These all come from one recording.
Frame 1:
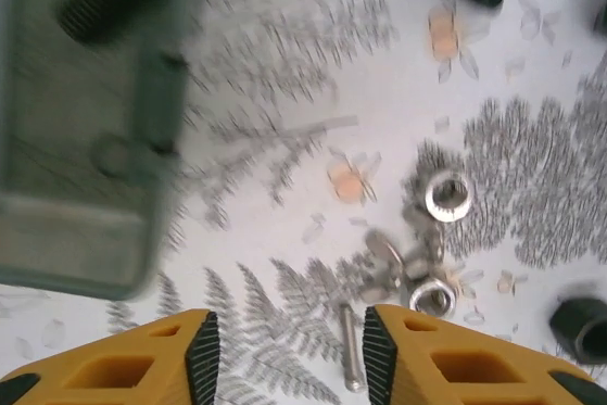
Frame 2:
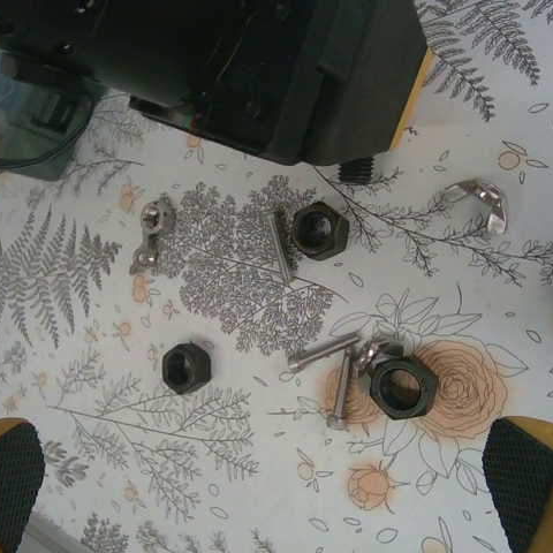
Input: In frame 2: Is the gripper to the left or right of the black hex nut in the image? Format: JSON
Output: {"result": "right"}
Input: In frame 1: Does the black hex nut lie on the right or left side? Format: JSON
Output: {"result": "right"}
